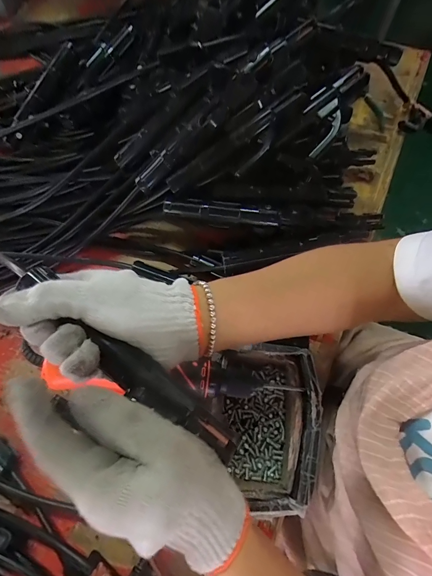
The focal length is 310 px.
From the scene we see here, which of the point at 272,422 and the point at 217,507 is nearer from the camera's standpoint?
the point at 217,507

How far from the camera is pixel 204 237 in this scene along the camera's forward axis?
0.47 m

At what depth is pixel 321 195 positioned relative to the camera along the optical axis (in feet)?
1.38

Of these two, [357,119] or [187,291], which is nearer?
[187,291]

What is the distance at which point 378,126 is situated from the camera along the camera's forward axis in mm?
568

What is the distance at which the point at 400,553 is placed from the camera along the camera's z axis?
17.5cm

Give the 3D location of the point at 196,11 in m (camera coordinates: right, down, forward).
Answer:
(-0.028, -0.389, 0.441)

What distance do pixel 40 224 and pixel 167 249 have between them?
0.727 ft

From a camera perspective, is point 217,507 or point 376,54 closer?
point 217,507

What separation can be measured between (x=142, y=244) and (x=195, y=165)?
0.492 ft

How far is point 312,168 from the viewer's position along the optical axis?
0.40 meters

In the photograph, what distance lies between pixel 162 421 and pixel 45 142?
0.58 m

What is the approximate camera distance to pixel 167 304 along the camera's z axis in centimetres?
21.9

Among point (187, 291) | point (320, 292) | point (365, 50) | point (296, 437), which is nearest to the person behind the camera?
point (187, 291)

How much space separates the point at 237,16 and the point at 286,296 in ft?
1.38

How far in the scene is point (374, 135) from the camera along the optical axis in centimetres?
56.1

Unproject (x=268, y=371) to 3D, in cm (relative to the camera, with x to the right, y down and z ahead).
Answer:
(6.8, 10.7, 40.5)

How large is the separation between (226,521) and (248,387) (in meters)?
0.17

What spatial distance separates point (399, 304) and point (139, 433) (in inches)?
9.35

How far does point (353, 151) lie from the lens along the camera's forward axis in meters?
0.49

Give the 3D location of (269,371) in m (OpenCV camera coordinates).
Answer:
(0.069, 0.108, 0.405)

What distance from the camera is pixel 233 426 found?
0.38 m

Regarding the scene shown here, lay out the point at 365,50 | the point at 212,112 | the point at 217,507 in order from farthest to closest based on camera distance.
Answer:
the point at 365,50, the point at 212,112, the point at 217,507
